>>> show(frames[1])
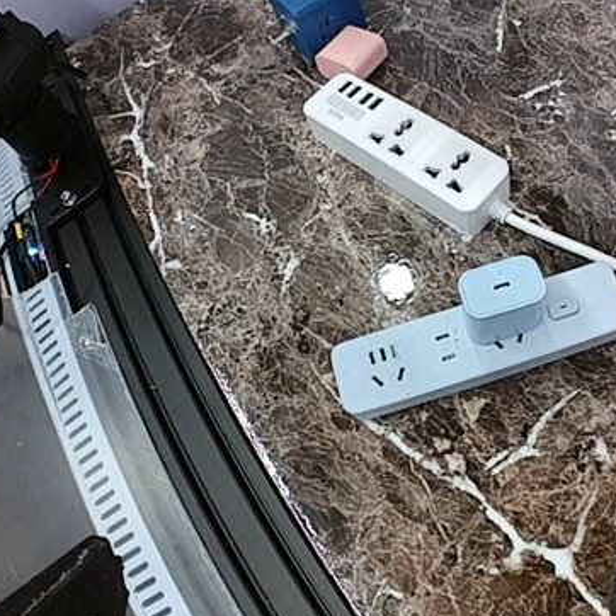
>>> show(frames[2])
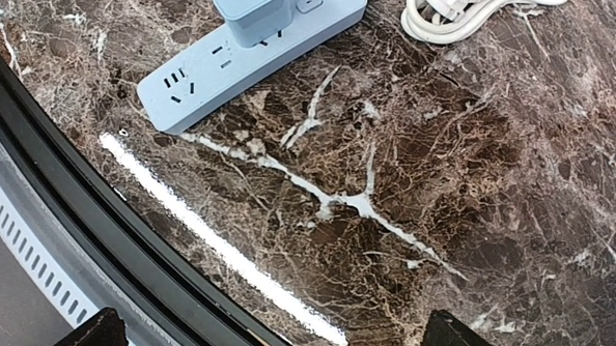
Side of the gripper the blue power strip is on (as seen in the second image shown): left
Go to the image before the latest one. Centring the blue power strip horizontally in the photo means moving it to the left.
